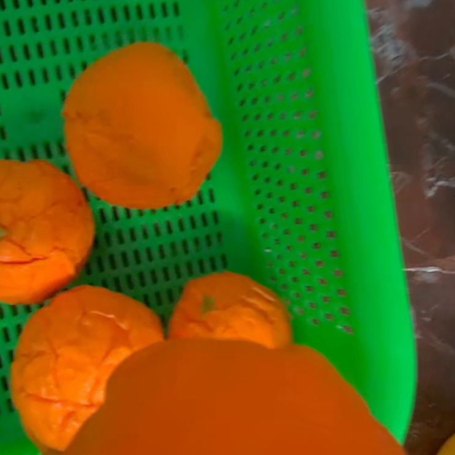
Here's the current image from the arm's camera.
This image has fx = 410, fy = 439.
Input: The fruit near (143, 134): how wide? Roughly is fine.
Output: 0.06 metres
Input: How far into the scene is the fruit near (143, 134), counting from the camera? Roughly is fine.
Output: 0.16 metres
